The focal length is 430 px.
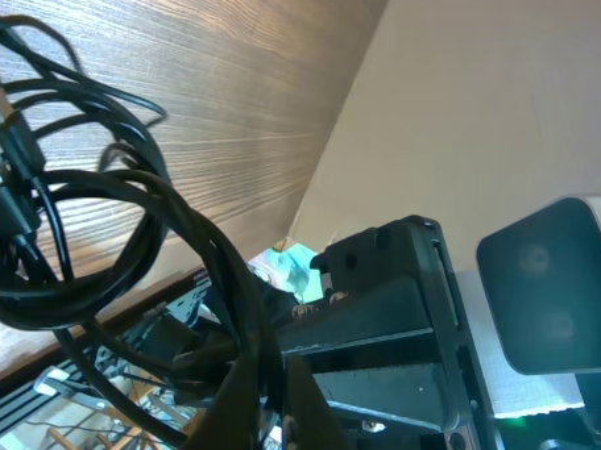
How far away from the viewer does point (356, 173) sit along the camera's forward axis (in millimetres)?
947

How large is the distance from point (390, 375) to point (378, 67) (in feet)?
2.752

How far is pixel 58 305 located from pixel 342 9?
0.659 metres

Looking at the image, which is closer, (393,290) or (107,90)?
(393,290)

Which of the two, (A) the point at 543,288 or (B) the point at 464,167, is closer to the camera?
(A) the point at 543,288

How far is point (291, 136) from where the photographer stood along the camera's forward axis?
2.412ft

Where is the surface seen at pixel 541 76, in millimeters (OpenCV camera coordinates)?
(431, -267, 789)

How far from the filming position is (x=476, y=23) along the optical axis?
799 millimetres

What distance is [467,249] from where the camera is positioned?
90.8 centimetres

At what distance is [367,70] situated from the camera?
881 millimetres

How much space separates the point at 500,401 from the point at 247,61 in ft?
1.465

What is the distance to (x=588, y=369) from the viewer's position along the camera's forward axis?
0.110 m

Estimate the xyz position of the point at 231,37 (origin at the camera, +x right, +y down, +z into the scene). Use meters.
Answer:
(-0.073, -0.197, 0.442)

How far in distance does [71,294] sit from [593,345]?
5.52 inches

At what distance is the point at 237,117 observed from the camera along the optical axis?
21.22 inches

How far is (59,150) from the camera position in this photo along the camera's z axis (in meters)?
0.315

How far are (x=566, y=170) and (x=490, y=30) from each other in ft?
0.956

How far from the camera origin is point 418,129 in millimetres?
880

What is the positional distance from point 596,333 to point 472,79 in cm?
81.8

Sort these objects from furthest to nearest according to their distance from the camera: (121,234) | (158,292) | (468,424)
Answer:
(158,292)
(121,234)
(468,424)

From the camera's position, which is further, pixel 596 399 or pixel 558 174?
pixel 558 174

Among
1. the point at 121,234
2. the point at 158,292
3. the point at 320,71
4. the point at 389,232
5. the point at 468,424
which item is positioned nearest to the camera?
the point at 468,424

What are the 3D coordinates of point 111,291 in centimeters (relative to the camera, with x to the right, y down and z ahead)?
(-5.7, 2.0, 12.4)
